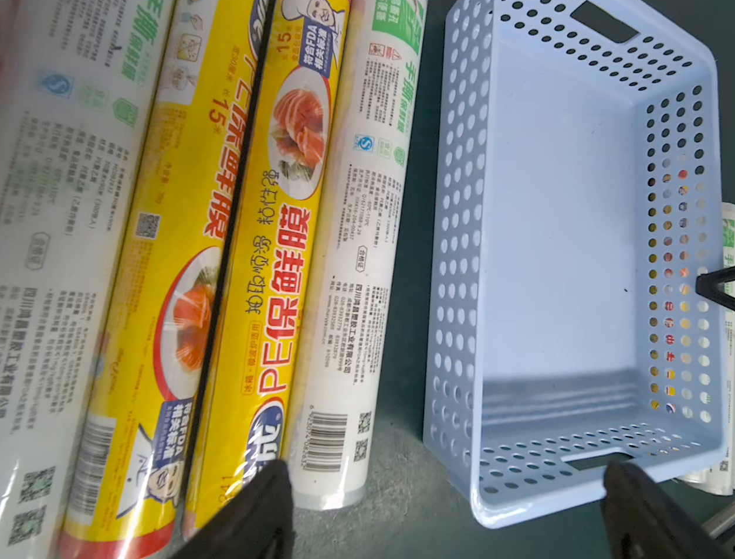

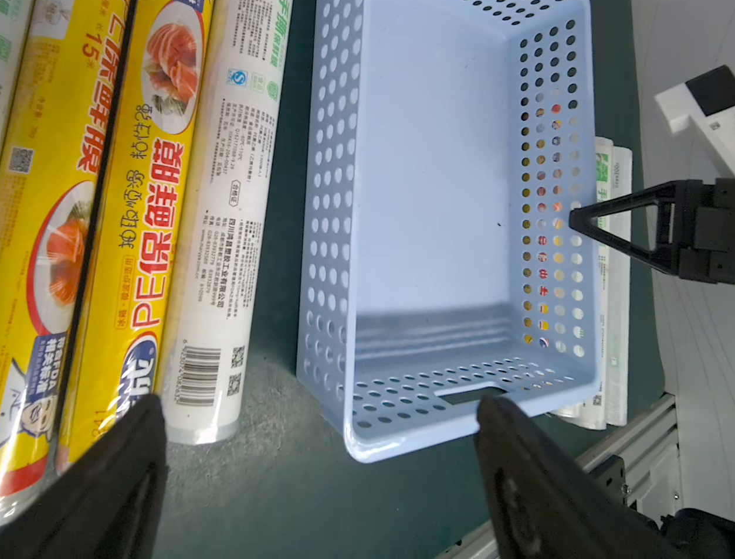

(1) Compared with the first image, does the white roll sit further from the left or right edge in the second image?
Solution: right
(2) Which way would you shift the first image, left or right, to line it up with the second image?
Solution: left
